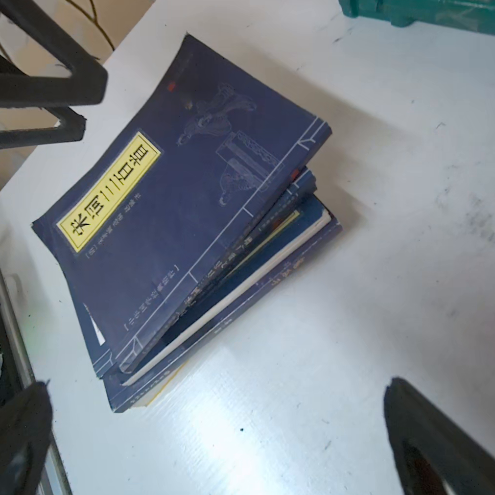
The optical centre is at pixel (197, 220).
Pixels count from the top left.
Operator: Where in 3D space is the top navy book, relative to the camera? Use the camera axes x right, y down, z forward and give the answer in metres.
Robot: [-0.017, -0.020, 0.224]
